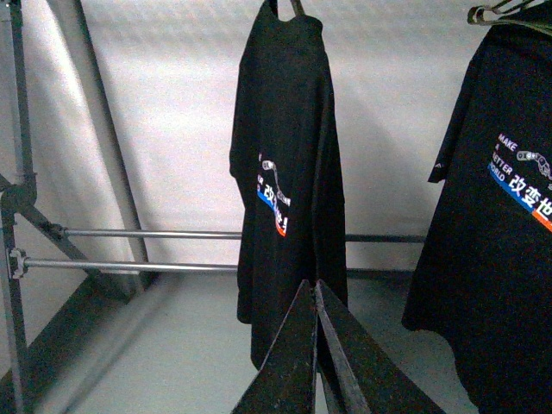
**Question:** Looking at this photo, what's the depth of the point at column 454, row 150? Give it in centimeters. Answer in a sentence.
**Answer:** Looking through the camera, the point at column 454, row 150 is about 70.8 centimeters away.

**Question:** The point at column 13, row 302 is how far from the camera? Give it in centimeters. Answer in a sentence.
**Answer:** From the viewpoint of this photo, the point at column 13, row 302 is 101.2 centimeters away.

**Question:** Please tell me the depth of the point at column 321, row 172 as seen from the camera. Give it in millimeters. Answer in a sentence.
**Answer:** The estimated depth of the point at column 321, row 172 from the camera is 319 millimeters.

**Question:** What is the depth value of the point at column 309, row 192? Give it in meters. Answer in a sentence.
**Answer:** The camera is separated from the point at column 309, row 192 by 0.337 meters.

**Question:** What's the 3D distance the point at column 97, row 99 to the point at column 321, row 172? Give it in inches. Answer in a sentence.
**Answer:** In the real scene, the point at column 97, row 99 and the point at column 321, row 172 are separated by 50.0 inches, point to point.

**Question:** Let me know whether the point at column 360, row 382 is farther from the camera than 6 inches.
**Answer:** No.

